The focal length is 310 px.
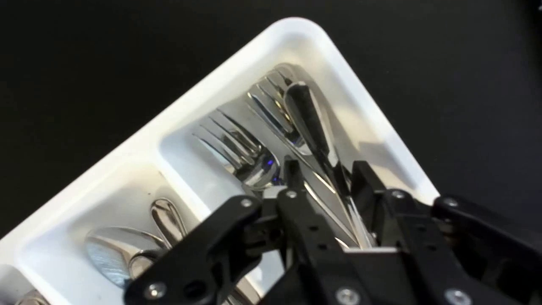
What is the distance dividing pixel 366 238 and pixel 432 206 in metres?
0.053

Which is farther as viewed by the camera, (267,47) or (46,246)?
(46,246)

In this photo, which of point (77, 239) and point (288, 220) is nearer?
point (288, 220)

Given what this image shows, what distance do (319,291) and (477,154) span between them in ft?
0.549

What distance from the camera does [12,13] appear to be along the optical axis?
0.184 metres

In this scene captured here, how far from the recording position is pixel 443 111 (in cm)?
18.6

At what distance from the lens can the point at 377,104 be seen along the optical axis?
0.611ft

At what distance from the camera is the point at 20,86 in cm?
19.0

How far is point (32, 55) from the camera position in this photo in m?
0.187

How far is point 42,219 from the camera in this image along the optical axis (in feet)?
0.504

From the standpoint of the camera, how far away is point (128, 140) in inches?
5.69

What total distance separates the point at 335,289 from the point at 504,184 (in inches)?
6.98

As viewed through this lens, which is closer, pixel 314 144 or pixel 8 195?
pixel 314 144

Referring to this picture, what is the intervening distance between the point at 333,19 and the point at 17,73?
192 millimetres

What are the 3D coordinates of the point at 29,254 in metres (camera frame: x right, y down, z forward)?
(-0.123, 0.051, 0.157)

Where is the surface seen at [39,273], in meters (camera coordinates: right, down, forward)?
(-0.118, 0.061, 0.157)

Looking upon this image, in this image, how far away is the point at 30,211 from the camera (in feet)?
0.664
